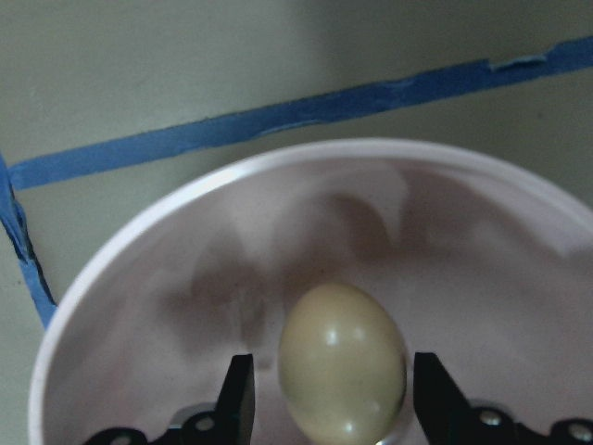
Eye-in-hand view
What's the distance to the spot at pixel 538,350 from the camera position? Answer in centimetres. 13.1 centimetres
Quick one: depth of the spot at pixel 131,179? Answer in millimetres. 153 millimetres
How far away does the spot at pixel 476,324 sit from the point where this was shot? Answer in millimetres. 149 millimetres
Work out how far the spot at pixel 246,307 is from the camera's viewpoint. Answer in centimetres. 15.7 centimetres
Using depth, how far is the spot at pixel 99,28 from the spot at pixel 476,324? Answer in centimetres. 16.1 centimetres
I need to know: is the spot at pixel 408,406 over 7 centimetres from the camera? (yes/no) yes
